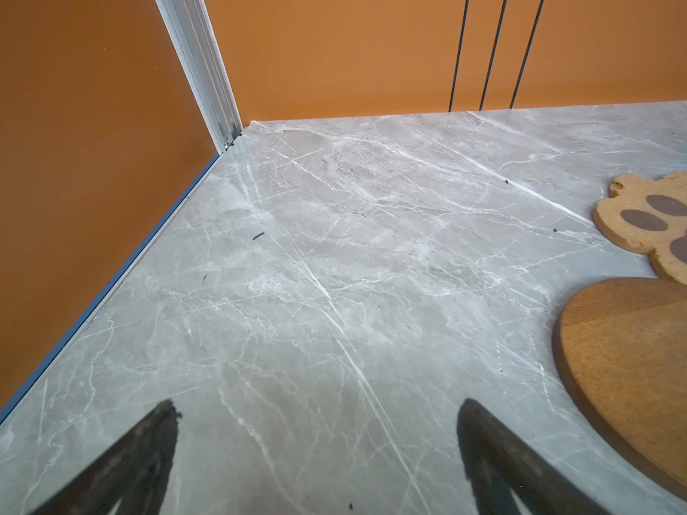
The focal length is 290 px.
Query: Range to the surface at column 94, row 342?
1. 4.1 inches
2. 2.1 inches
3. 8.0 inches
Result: 3
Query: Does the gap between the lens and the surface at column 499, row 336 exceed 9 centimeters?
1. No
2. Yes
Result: 2
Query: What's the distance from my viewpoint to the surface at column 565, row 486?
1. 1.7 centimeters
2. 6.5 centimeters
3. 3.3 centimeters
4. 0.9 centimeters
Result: 2
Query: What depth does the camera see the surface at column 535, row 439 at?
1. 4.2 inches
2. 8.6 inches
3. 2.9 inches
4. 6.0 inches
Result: 4
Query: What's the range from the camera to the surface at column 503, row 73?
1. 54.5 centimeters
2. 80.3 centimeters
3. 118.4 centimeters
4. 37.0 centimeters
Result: 4
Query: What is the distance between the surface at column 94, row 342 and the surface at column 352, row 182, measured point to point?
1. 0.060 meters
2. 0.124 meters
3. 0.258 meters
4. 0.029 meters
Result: 3
